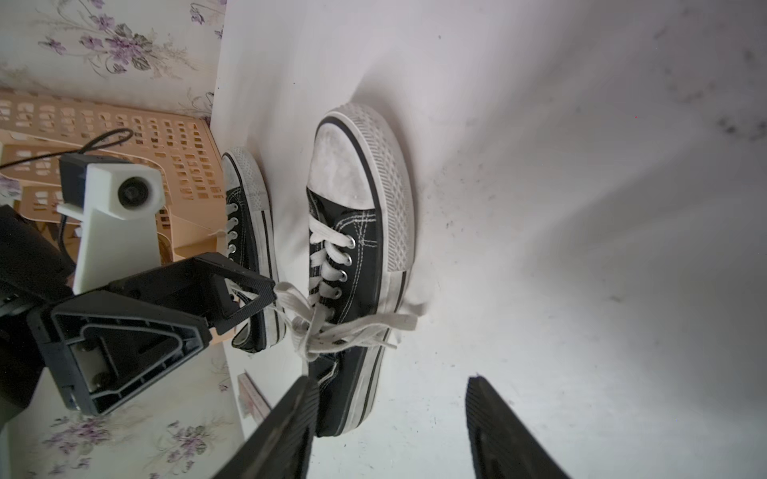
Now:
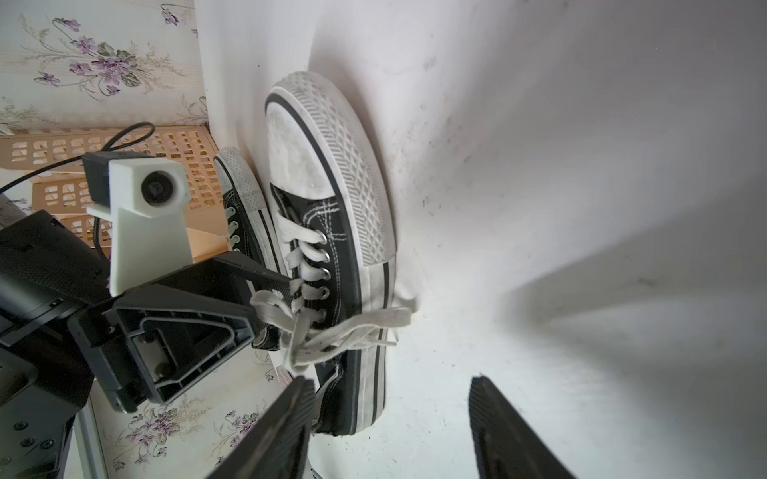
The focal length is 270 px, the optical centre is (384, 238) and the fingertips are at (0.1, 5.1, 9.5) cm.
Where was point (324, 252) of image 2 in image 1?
[347, 256]
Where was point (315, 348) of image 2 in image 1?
[328, 340]
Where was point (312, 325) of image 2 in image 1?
[326, 320]
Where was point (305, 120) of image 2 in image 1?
[360, 144]
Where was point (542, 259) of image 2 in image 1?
[541, 277]
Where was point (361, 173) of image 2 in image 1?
[399, 194]
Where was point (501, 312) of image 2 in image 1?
[502, 318]
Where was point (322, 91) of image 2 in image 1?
[377, 124]
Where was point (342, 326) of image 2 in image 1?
[355, 323]
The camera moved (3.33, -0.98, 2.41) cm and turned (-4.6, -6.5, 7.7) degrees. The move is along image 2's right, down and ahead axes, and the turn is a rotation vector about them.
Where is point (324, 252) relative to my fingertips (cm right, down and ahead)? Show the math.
Same point in image 1: (347, 256)
Lens distortion: small
Without the rotation = (347, 256) rotated by (4.6, 6.5, -7.7) degrees = (379, 237)
Disparity in x = 379 - 324 = 55 px
Pixels from centre = 379 - 384 = -5 px
Depth = (focal length · move right - pixels from centre · move ahead) / disparity = (270 · 3.33 - (-5) · 2.41) / 55 = (899.1 - (-12.05)) / 55 = 911.15 / 55 = 16.6 cm
Right of the camera = (x - centre x) · depth / focal length = (324 - 384) · 16.6 / 270 = -3.7 cm
Down from the camera = (y - centre y) · depth / focal length = (252 - 238) · 16.6 / 270 = 0.9 cm
From the fingertips = (right, down, depth) - fingertips = (-3.7, 0.9, 16.6) - (0.1, 5.1, 9.5) = (-3.8, -4.2, 7.1) cm
Would closing now pinch that exact spot? no
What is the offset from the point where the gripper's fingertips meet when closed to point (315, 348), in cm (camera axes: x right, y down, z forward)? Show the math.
Same point in image 1: (328, 340)
Lens distortion: small
Without the rotation = (328, 340) rotated by (4.6, 6.5, -7.7) degrees = (372, 319)
Disparity in x = 372 - 315 = 57 px
Pixels from centre = 372 - 384 = -12 px
Depth = (focal length · move right - pixels from centre · move ahead) / disparity = (270 · 3.33 - (-12) · 2.41) / 57 = (899.1 - (-28.92)) / 57 = 928.02 / 57 = 16.3 cm
Right of the camera ≈ -4.2 cm
Down from the camera ≈ 6.2 cm
From the fingertips = (right, down, depth) - fingertips = (-4.2, 6.2, 16.3) - (0.1, 5.1, 9.5) = (-4.3, 1.1, 6.8) cm
Would closing now pinch that exact spot? no
